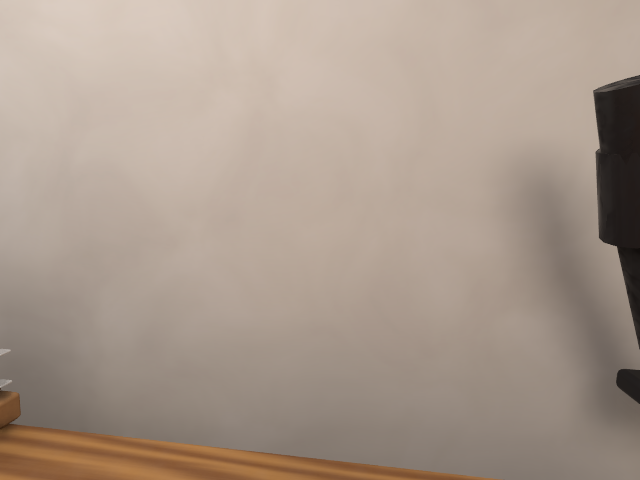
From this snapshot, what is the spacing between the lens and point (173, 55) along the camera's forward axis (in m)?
1.026

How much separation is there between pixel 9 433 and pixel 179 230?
570 millimetres

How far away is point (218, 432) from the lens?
1.143 m

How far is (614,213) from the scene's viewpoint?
27.02 inches

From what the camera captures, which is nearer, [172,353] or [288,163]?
[288,163]

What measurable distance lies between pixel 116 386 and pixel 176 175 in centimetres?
66.5

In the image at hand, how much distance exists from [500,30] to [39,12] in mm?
1211

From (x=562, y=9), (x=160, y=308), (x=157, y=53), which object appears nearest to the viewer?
(x=562, y=9)

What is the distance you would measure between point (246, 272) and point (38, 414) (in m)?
0.831

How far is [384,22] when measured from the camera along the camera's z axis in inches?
37.47

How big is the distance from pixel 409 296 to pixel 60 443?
0.791 meters

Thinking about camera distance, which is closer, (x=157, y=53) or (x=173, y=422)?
(x=157, y=53)

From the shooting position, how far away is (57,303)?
1.158m

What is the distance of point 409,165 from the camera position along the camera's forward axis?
985 millimetres

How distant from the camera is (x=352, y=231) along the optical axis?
1023 millimetres

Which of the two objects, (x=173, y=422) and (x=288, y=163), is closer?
(x=288, y=163)

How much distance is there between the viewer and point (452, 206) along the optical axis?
0.984m

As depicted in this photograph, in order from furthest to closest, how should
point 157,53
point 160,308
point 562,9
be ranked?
1. point 160,308
2. point 157,53
3. point 562,9

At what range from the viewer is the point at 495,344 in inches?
39.84

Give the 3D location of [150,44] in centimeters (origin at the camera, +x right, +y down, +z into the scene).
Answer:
(-45.1, -52.0, 103.0)

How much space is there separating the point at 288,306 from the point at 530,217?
66.5cm

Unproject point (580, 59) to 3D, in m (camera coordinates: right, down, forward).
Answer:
(0.612, -0.424, 0.908)

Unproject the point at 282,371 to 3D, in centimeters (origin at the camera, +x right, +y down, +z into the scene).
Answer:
(-10.6, 37.2, 109.5)
